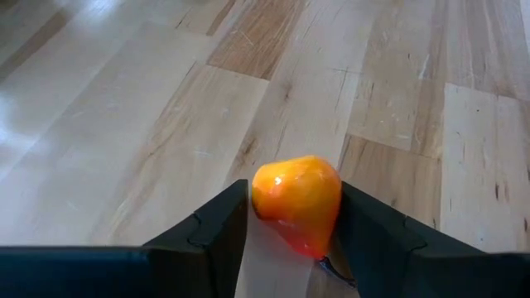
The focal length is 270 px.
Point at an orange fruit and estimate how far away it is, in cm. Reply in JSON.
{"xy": [295, 183], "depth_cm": 8.3}
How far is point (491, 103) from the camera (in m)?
0.136
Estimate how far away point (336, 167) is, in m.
0.118
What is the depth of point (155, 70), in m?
0.146
